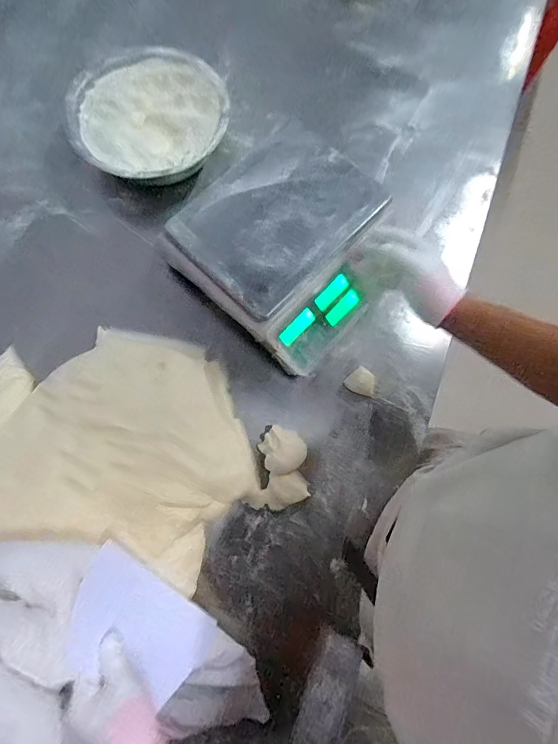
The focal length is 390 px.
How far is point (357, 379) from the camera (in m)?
0.656
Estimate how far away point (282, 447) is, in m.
0.602
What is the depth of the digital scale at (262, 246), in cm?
65.3
